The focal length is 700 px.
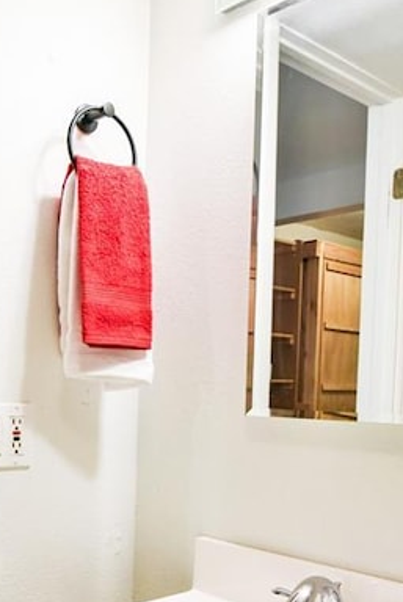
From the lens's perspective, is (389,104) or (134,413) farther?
(134,413)

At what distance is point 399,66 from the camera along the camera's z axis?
49.4 inches

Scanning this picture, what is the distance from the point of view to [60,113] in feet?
4.73

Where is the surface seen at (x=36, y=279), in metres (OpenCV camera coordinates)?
(-0.32, -0.04, 1.35)

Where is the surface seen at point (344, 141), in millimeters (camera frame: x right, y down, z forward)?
(232, -256, 1302)

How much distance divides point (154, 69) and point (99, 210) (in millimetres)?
432

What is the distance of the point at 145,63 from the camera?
1.63m

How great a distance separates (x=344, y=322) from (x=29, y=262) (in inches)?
23.2

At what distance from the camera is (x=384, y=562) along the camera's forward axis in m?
1.12

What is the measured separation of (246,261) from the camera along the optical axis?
1390 millimetres

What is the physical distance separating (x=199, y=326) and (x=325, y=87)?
1.56 feet

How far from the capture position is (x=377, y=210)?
1.24m

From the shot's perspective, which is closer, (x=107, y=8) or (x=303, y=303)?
(x=303, y=303)

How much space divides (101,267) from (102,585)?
2.23ft

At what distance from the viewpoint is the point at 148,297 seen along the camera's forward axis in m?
1.39

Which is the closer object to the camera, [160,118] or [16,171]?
[16,171]

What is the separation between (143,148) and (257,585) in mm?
959

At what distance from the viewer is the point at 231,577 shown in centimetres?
127

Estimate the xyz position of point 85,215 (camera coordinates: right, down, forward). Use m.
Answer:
(-0.22, -0.15, 1.33)

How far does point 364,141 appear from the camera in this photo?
4.19ft

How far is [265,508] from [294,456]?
0.37 feet
